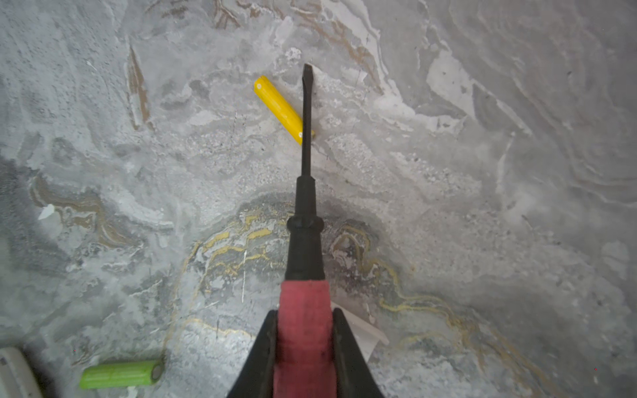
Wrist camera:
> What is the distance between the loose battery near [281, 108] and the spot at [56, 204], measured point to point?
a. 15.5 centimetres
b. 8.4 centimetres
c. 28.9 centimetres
a.
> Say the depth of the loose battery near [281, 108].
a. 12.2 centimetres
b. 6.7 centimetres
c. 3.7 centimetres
a.
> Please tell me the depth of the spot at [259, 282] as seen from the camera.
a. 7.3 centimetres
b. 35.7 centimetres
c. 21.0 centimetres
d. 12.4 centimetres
d.
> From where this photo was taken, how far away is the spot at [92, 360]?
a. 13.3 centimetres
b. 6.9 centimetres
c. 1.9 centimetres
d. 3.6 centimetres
a.
